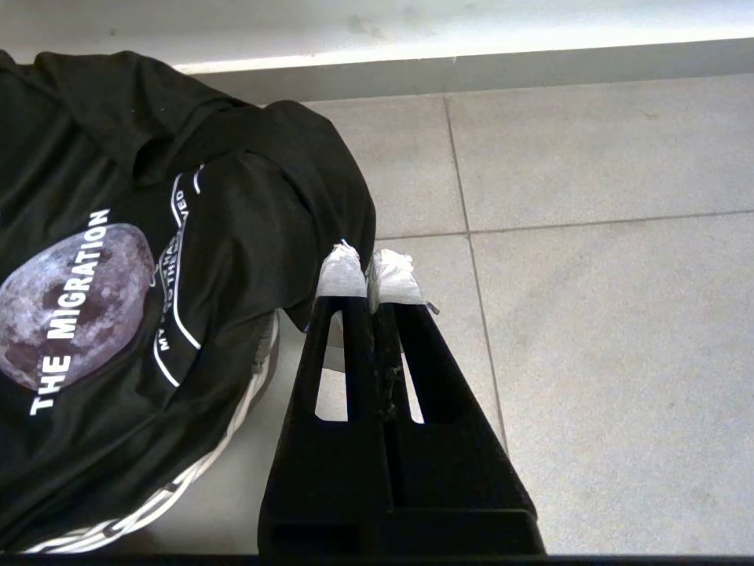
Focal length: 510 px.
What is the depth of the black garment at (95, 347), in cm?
34.1
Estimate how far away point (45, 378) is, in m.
0.317
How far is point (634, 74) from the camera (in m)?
0.742
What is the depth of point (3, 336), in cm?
33.2
